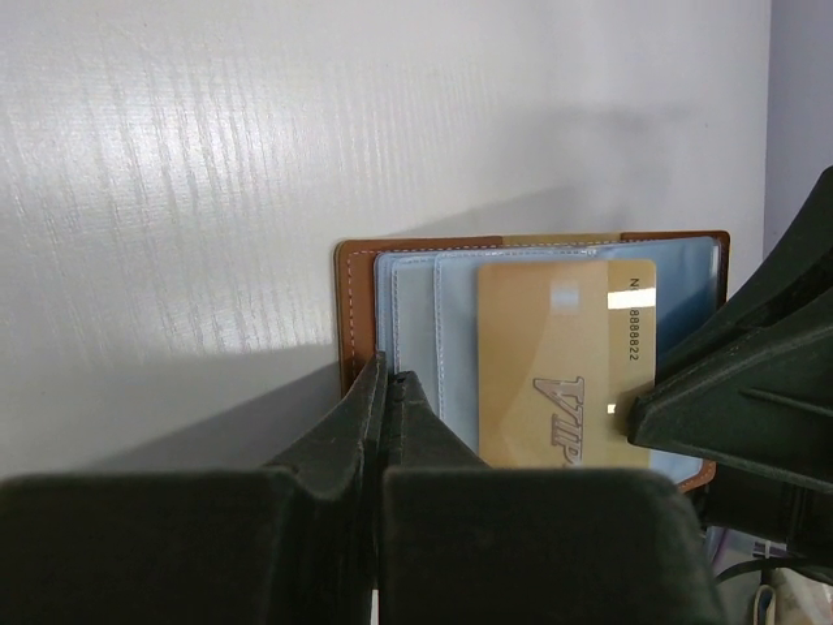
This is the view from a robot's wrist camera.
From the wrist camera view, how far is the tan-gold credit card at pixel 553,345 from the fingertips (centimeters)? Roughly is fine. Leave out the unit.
5
